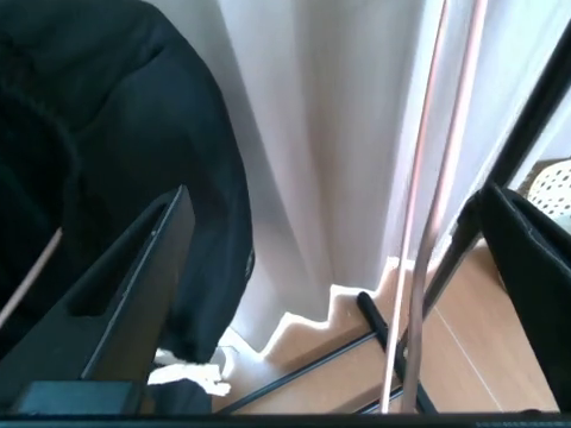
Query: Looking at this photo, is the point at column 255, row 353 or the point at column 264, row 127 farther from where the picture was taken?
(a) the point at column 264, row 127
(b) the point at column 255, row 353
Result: (b) the point at column 255, row 353
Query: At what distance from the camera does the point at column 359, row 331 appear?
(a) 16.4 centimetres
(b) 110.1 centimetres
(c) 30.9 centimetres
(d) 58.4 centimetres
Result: (b) 110.1 centimetres
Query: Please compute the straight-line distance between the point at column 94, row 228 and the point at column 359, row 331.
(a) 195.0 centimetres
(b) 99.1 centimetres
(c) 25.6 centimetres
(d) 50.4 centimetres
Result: (b) 99.1 centimetres
